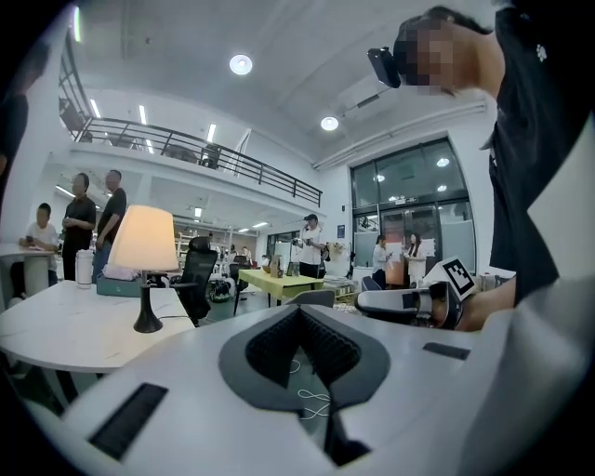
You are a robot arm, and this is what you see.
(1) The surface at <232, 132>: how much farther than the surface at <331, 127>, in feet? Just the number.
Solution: 2.6
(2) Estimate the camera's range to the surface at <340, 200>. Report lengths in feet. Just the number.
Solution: 16.1
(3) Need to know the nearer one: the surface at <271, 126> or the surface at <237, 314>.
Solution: surface at <237, 314>
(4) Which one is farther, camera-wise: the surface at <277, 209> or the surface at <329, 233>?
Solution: surface at <329, 233>
